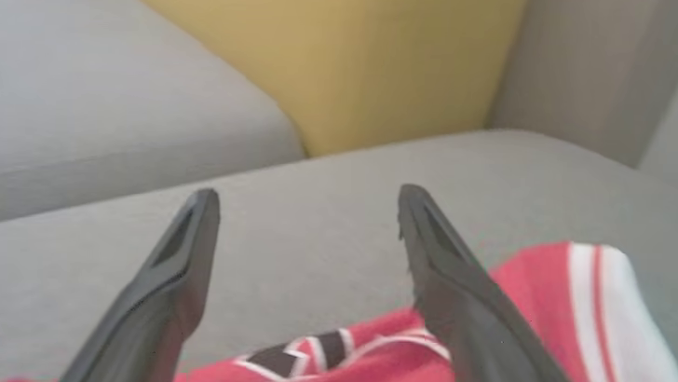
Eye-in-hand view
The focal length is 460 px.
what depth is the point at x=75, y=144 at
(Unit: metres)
around 0.449 meters
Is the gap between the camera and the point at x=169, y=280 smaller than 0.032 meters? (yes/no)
no
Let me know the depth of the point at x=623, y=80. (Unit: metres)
around 0.635 meters
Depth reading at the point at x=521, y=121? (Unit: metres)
around 0.754 meters
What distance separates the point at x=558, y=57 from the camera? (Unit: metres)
around 0.685 meters
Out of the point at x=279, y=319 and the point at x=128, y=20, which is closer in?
the point at x=279, y=319
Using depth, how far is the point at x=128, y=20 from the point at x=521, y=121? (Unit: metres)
around 0.721 meters
